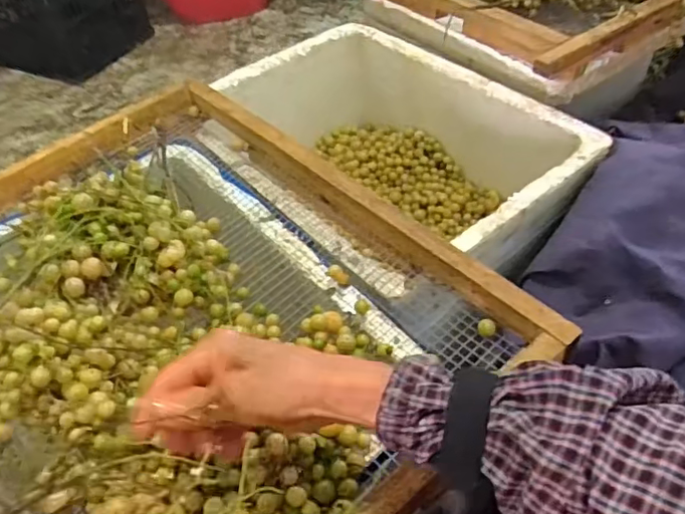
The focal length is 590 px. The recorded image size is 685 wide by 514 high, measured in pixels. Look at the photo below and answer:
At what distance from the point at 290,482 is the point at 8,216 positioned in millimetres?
494

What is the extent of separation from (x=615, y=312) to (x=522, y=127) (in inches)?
11.63

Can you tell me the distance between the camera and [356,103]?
116.4 centimetres

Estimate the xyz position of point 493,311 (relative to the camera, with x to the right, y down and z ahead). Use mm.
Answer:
(130, 47, 508)

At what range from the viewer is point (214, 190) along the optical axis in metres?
0.706

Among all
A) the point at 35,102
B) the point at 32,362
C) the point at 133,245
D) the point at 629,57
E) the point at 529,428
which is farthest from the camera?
the point at 35,102

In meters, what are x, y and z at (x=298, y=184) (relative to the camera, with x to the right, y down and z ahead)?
(-0.050, -0.084, 0.681)

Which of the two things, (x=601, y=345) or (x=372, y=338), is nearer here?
(x=372, y=338)

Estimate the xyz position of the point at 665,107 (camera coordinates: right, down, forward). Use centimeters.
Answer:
(65.9, -30.4, 120.4)

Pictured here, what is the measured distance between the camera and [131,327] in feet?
1.787

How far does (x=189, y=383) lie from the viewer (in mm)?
355

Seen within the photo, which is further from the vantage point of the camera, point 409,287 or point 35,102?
point 35,102

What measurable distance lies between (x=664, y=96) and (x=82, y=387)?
1.219 meters

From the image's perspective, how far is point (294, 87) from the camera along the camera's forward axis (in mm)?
1016

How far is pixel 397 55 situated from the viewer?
0.953 meters

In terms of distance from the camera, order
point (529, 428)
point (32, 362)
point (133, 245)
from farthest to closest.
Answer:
point (133, 245)
point (32, 362)
point (529, 428)

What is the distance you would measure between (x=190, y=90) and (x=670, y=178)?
0.614 meters

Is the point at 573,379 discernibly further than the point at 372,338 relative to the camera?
No

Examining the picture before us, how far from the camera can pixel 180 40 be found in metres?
1.916

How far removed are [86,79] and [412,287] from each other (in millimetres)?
1644

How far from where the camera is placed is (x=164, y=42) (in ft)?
6.271

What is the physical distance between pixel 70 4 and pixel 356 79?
1092 mm

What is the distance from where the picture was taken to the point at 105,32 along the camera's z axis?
5.933 ft
